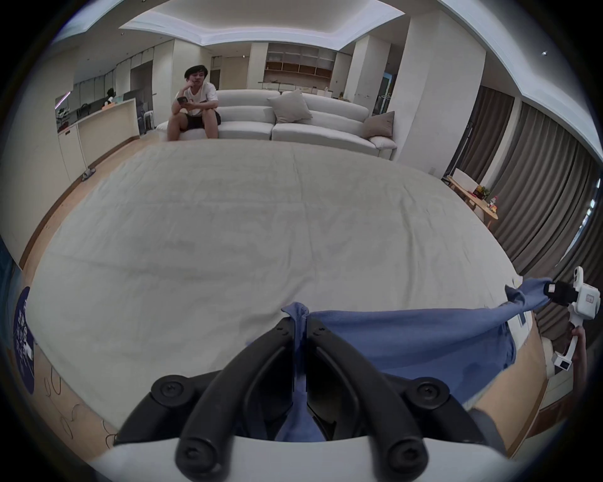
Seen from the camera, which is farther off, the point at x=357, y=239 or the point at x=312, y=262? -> the point at x=357, y=239
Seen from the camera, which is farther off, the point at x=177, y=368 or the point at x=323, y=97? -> the point at x=323, y=97
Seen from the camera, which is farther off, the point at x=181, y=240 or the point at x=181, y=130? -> the point at x=181, y=130
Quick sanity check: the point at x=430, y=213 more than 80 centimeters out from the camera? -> no
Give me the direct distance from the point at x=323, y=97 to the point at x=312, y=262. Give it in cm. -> 241.0 centimeters
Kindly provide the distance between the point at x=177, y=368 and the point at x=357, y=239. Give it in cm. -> 40.8 centimeters
